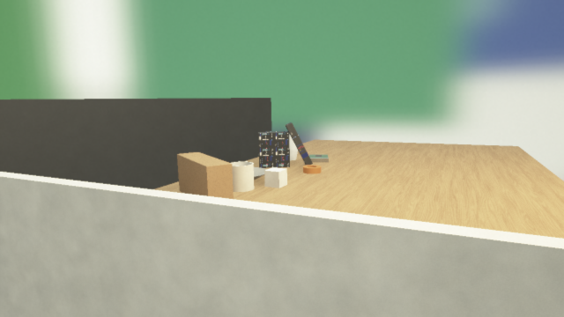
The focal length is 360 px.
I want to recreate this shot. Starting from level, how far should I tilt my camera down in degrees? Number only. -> 9
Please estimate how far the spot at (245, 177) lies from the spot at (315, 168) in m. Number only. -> 0.29
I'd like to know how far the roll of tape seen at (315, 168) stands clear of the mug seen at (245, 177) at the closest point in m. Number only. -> 0.23
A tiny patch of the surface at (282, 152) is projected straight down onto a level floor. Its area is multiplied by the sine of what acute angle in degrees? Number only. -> 0
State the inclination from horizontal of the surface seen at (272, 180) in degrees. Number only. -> 90
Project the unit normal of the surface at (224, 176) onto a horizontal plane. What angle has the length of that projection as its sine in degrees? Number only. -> 90
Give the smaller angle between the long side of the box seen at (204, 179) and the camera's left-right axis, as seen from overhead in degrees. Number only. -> 58
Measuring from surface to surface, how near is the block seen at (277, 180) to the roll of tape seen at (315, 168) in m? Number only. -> 0.16
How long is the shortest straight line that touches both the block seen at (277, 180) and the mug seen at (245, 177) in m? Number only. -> 0.03
